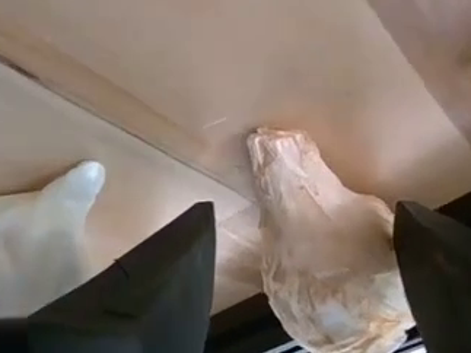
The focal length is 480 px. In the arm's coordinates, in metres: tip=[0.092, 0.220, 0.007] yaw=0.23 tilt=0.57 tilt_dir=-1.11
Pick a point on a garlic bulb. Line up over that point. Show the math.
Garlic bulb: pixel (315, 253)
Spot straight below the gripper: (318, 222)
Offset right in the image ~ -0.002 m
Offset up in the image ~ -0.004 m
Image right, in the arm's axes = (cos(yaw), sin(yaw)) = (cos(0.23), sin(0.23)) = (0.974, 0.228)
Image up, in the arm's axes = (-sin(yaw), cos(yaw)) = (-0.228, 0.974)
Move = offset right * image right + offset up * image up = -0.002 * (0.974, 0.228) + (-0.004) * (-0.228, 0.974) = (-0.001, -0.004) m
Goal = tip + move = (0.092, 0.220) + (-0.001, -0.004) = (0.091, 0.216) m
Distance to move = sqrt((-0.001)**2 + (-0.004)**2) = 0.004 m
Already lined up (within 0.02 m)? 0.004 < 0.02, so yes
